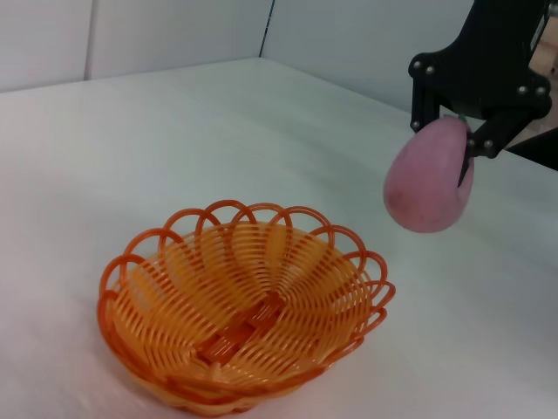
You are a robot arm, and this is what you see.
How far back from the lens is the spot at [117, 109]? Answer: Approximately 49 centimeters.
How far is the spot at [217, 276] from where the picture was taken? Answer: Approximately 29 centimeters.
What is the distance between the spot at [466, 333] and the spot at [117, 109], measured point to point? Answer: Approximately 35 centimeters.
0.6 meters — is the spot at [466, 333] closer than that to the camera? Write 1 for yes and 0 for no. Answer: 1
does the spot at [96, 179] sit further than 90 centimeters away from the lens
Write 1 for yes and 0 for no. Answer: 0
